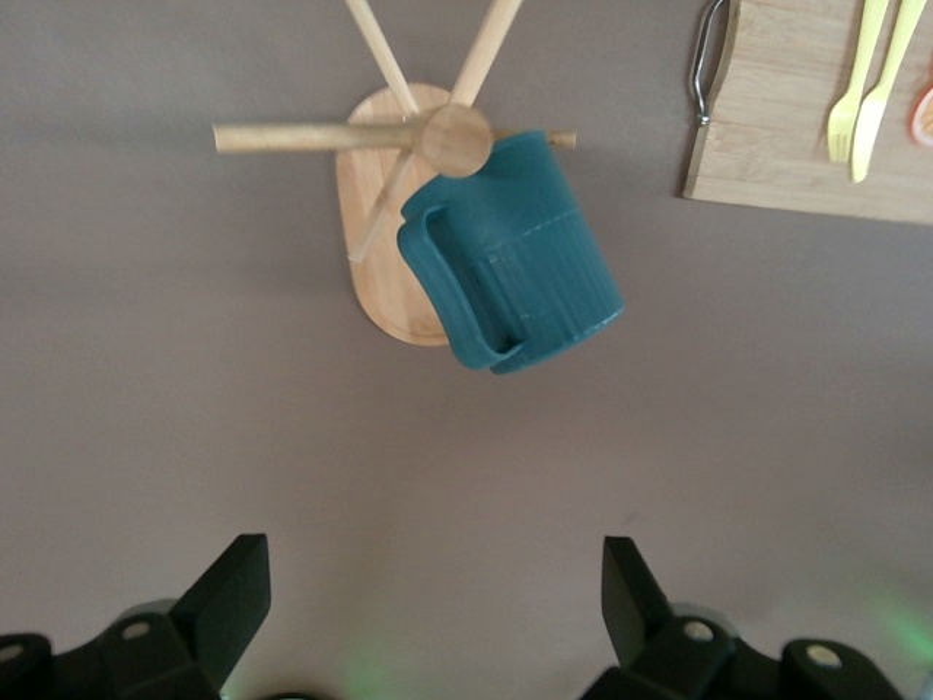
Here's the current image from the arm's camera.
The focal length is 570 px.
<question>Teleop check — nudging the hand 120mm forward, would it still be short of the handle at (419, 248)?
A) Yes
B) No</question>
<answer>B</answer>
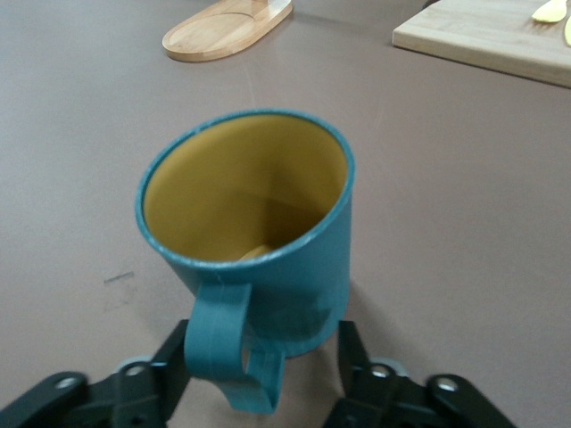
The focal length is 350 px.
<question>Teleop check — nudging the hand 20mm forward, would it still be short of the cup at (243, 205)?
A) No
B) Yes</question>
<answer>B</answer>
